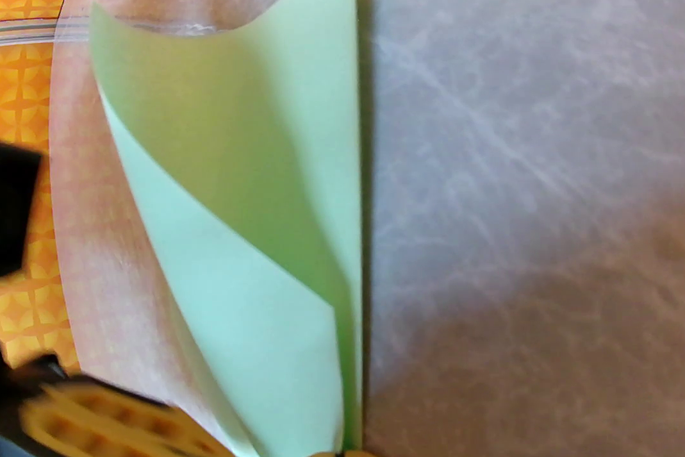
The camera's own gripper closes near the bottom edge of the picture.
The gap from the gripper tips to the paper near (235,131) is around 79 mm.
